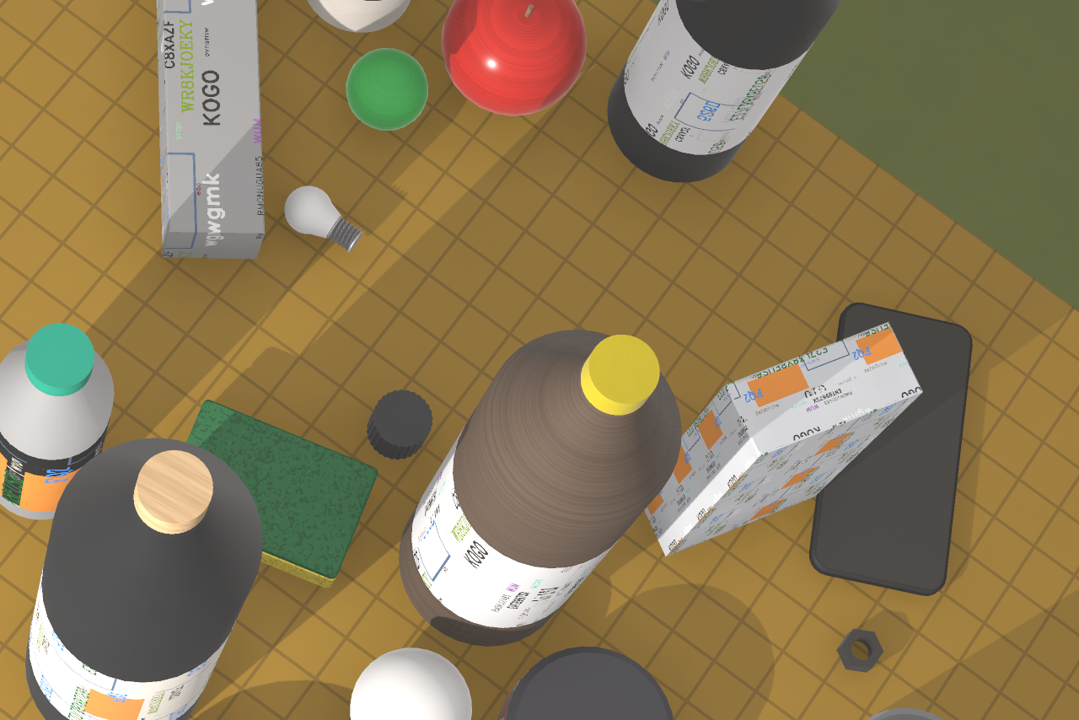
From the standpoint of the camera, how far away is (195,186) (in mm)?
1551

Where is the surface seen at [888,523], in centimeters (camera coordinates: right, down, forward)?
(18.1, 8.5, 160.3)

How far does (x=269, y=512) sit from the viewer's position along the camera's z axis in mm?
1520

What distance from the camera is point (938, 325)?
164.4 cm

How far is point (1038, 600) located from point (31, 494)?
525 millimetres

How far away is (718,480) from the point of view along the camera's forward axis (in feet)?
4.830

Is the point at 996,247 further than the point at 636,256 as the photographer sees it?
Yes

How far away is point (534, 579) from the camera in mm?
1422

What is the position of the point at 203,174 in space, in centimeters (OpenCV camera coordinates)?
(-16.9, -9.3, 155.4)

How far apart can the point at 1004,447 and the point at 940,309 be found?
8.2cm

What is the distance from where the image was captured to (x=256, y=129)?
1.568 m

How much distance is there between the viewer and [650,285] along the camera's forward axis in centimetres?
162.7

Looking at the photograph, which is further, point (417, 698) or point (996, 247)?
point (996, 247)

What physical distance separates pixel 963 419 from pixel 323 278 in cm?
34.5

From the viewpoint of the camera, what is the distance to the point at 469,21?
1588 mm

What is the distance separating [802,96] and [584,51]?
35.46 inches

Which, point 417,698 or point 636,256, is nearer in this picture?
point 417,698
